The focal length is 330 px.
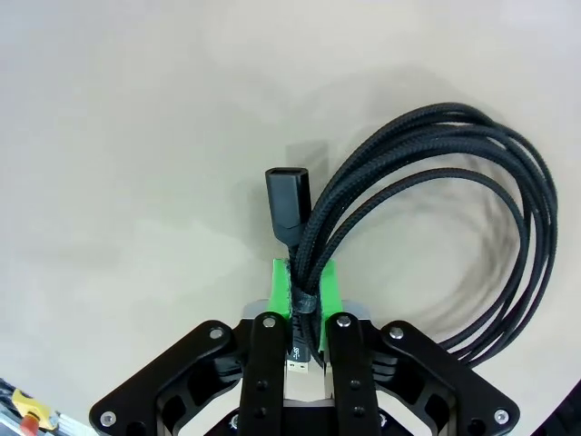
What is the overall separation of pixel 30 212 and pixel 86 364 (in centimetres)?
12.8

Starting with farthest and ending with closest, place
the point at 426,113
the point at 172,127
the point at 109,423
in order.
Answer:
1. the point at 172,127
2. the point at 426,113
3. the point at 109,423

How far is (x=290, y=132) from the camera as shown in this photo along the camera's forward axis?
0.476ft

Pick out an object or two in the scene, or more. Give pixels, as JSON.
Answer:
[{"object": "braided cable coil", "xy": [436, 228]}, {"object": "coiled cable", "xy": [542, 228]}]

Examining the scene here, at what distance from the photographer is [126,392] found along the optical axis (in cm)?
7.6

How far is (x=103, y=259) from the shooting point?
0.172 meters

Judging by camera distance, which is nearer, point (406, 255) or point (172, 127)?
point (172, 127)

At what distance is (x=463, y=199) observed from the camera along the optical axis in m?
0.155

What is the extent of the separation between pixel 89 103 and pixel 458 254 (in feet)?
0.704

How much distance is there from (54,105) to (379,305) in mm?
216

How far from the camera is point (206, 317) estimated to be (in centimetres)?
18.5

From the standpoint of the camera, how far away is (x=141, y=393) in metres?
0.077

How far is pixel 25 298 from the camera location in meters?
0.188

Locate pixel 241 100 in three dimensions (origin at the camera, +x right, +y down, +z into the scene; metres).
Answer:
(-0.023, -0.056, 0.140)

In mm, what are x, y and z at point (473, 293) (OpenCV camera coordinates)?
(110, 42, 176)

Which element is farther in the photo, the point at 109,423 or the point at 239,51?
the point at 239,51

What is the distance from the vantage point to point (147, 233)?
0.166 meters

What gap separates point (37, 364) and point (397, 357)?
306 mm
